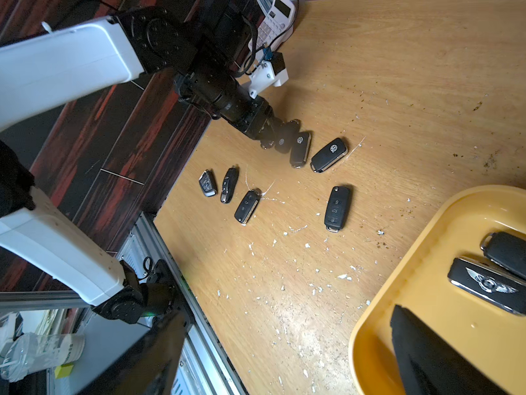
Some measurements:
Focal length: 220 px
Measured against the winged silver badge and the car key at column 334, row 150, the gripper tips sit closer to the winged silver badge.
